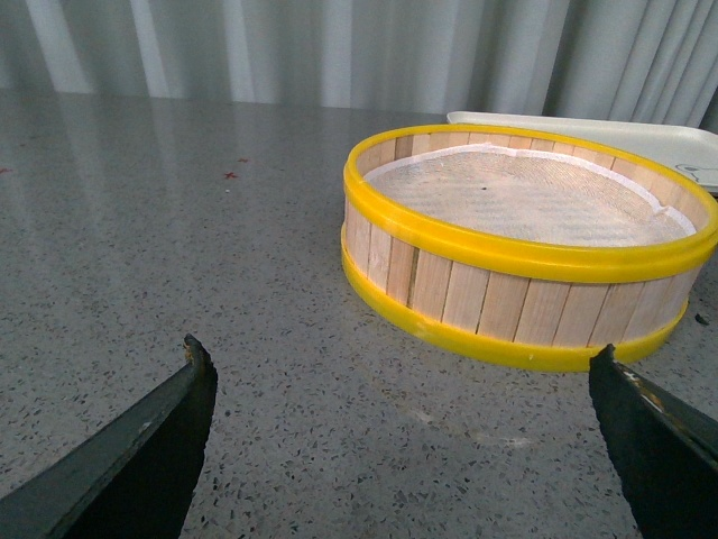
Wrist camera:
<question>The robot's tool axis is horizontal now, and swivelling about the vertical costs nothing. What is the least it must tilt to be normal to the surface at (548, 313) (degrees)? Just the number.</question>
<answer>0</answer>
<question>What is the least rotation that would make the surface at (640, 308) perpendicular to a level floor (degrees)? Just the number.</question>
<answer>1</answer>
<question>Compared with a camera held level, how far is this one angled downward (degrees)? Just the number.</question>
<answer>31</answer>
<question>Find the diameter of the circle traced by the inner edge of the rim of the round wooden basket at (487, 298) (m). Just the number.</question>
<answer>0.211</answer>
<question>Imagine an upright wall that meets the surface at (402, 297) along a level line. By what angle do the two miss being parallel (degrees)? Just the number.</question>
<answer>2</answer>
